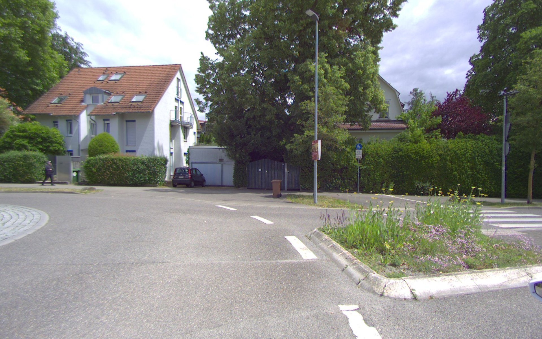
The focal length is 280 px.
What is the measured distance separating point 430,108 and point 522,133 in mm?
6452

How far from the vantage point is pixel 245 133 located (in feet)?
60.6

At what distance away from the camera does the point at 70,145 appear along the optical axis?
84.8ft

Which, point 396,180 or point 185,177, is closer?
point 396,180

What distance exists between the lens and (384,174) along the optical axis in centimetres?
1841

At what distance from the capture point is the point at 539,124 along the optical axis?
13.9m

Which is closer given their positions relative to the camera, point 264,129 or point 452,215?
point 452,215

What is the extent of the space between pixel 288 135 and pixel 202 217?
12148 mm

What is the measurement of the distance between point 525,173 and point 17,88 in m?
43.3

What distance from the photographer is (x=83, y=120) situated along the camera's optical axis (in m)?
26.3

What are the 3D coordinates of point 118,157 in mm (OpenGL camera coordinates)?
(-11275, 999, -20292)

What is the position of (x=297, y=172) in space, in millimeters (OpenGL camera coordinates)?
(1705, -75, -19041)

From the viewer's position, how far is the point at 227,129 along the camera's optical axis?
59.8 feet

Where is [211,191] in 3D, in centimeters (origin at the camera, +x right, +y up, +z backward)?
(-360, -114, -1621)

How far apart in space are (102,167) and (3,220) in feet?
47.2

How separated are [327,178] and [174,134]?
18.1 m

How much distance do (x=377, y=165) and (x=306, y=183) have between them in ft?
15.8

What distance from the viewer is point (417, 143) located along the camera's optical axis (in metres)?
18.2

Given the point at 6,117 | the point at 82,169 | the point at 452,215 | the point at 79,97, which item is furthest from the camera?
the point at 79,97

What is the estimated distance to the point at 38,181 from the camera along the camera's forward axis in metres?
20.6

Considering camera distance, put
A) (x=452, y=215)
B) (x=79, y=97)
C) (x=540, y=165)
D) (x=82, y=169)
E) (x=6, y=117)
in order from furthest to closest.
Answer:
(x=79, y=97) → (x=6, y=117) → (x=82, y=169) → (x=540, y=165) → (x=452, y=215)

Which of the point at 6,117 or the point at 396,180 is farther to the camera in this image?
the point at 6,117

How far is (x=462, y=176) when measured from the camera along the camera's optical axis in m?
17.7
